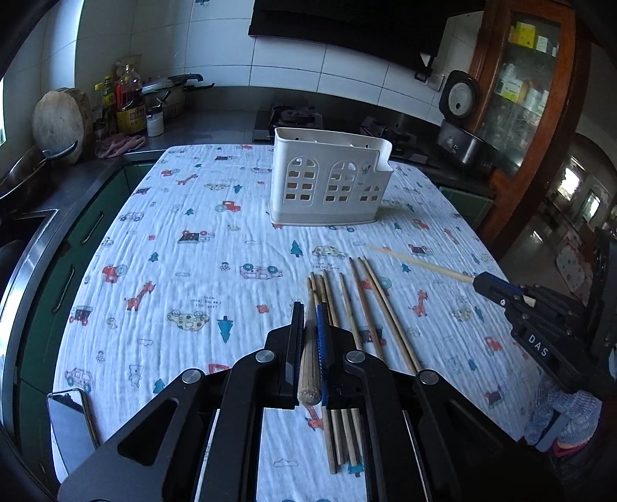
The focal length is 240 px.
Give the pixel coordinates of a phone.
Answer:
[71, 421]

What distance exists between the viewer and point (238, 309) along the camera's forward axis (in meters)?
0.263

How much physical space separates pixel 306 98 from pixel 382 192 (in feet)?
2.838

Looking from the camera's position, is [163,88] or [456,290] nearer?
[456,290]

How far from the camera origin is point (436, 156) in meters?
0.967

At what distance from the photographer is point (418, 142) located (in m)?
1.065

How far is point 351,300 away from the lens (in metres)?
0.298

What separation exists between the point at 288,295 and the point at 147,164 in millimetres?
656

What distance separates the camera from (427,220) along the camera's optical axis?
481 mm

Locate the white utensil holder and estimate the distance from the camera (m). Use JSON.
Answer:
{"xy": [328, 181], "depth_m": 0.339}

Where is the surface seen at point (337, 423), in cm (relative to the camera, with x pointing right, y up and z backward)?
(2.5, -16.9, -18.6)

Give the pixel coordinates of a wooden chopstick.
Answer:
(309,363)

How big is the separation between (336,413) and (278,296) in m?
0.153

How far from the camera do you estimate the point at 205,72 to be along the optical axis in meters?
0.796

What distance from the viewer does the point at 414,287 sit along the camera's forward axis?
1.093 ft

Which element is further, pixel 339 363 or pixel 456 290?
pixel 456 290

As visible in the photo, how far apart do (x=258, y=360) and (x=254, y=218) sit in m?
0.334

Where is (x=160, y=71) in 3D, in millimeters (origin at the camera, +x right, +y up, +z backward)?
(-722, 850, -717)

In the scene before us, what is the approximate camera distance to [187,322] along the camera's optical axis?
236mm

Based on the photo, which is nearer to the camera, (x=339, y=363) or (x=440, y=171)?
(x=339, y=363)
